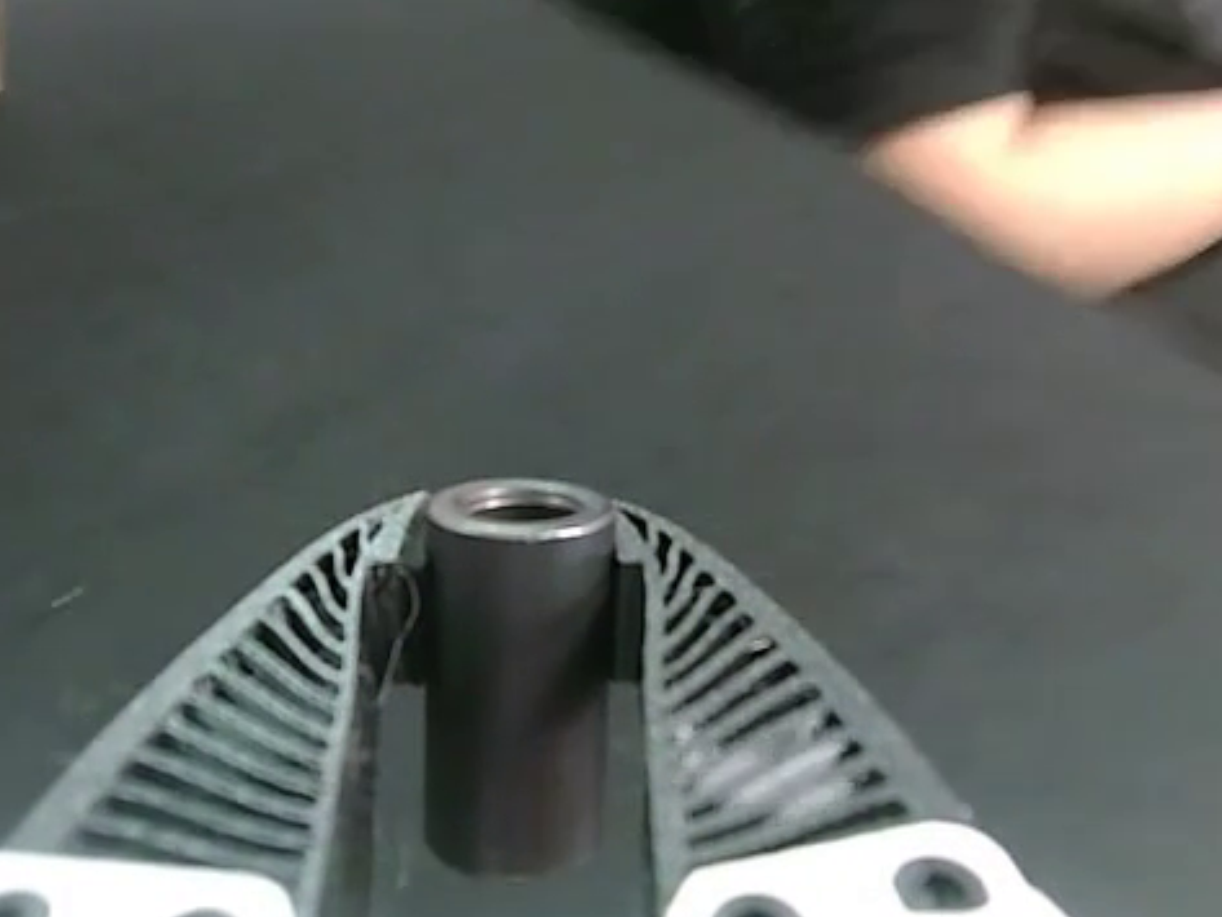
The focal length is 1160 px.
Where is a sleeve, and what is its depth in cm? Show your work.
Location: (520, 685)
Edge pixels: (506, 873), (522, 478)
Size in pixels = √((522 - 506)² + (873 - 478)²) = 395 px
Physical size ≈ 4.2 cm
Depth = focal length · physical size / size in pixels = 1160 · 4.2 / 395 = 12.3 cm
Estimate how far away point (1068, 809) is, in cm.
25.1
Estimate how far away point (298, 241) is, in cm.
36.5
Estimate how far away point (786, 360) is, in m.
0.351
